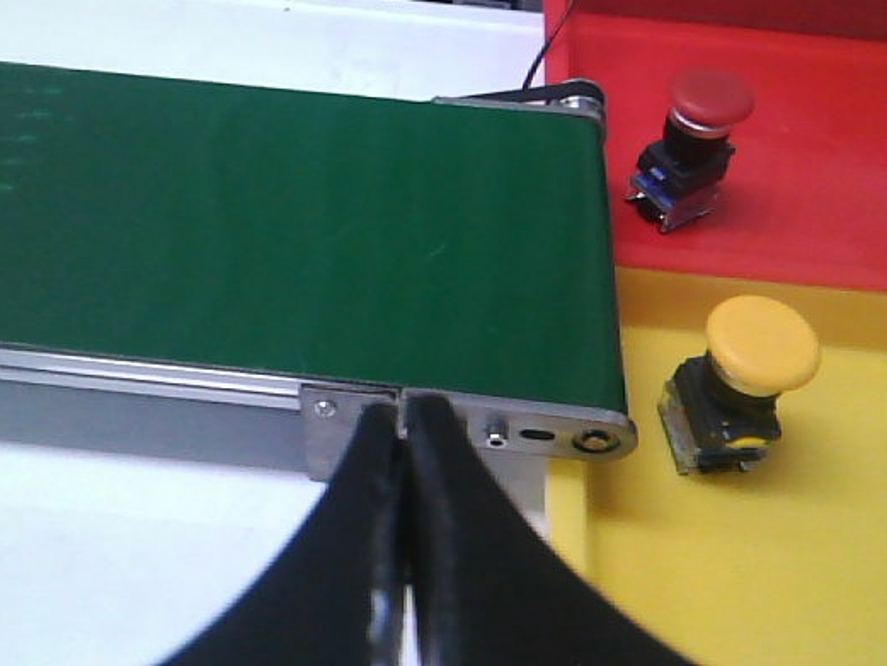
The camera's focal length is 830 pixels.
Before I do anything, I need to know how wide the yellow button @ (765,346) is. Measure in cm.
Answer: 3.7 cm
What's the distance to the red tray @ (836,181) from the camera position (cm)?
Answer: 44.6 cm
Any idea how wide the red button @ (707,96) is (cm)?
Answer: 3.5 cm
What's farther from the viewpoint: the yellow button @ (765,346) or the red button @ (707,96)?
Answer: the red button
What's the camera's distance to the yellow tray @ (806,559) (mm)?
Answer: 314 mm
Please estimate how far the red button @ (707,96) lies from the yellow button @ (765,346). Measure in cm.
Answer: 13.0 cm
